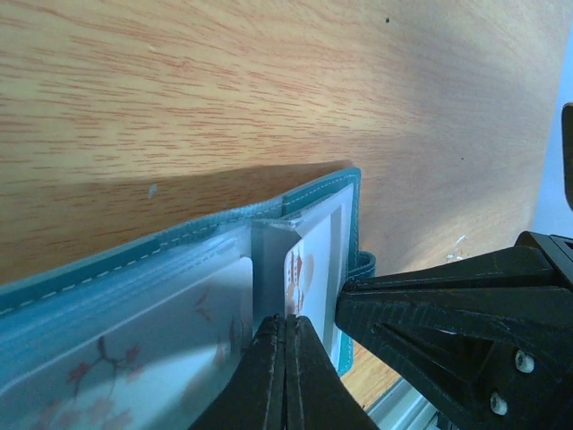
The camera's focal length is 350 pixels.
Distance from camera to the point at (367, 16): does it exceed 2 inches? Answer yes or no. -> Yes.
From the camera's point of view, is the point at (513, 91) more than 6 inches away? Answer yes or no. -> Yes.
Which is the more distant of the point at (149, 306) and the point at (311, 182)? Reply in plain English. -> The point at (311, 182).
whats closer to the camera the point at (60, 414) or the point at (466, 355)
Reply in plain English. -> The point at (60, 414) sits closer.
